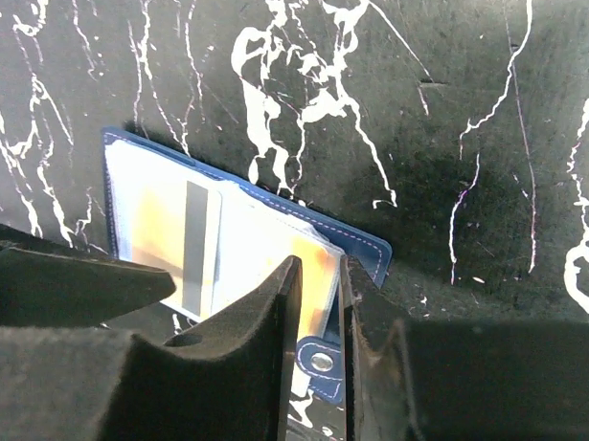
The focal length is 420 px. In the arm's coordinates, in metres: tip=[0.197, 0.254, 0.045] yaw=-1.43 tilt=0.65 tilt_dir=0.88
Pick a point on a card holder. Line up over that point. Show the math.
Card holder: pixel (363, 245)
Spot straight below the gripper: (353, 231)
Error right in the picture ≈ 0.004 m
Error up in the picture ≈ -0.006 m
Picture right, in the arm's axes = (cos(yaw), sin(yaw)) = (cos(-1.43), sin(-1.43)) = (0.140, -0.990)
Picture up, in the arm's axes = (-sin(yaw), cos(yaw)) = (0.990, 0.140)
Move = error right × picture right + error up × picture up = 0.004 × (0.140, -0.990) + (-0.006) × (0.990, 0.140) = (-0.005, -0.005) m
Target = tip + move = (0.197, 0.254) + (-0.005, -0.005) = (0.192, 0.249) m
Distance to move = √((-0.005)² + (-0.005)²) = 0.007 m
Lined up to begin with (within 0.02 m)? 0.007 < 0.02, so yes
